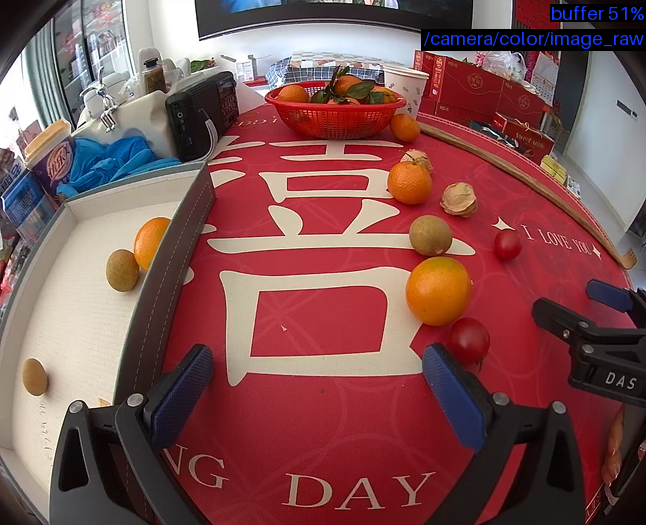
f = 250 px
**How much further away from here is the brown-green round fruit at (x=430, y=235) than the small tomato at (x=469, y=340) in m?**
0.034 metres

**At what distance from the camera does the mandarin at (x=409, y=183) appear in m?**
0.161 metres

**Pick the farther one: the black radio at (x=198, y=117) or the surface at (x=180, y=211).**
The black radio at (x=198, y=117)

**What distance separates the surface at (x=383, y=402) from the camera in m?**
0.100 metres

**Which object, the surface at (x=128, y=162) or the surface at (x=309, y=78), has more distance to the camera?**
The surface at (x=309, y=78)

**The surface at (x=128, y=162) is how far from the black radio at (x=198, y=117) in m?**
0.088 metres

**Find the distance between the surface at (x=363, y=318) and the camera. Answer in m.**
0.126 metres

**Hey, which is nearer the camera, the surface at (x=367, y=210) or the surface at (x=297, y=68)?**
The surface at (x=367, y=210)

